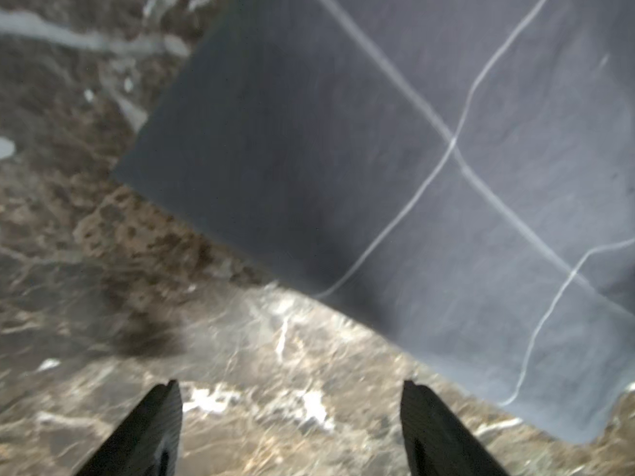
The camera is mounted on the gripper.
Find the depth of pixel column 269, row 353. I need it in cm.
11.8 cm.
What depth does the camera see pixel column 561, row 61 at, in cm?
8.8 cm.
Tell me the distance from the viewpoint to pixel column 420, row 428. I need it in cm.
9.2 cm.
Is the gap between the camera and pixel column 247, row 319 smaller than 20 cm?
Yes.
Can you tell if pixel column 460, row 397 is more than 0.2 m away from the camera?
No.
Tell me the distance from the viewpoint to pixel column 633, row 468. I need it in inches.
10.4 in.
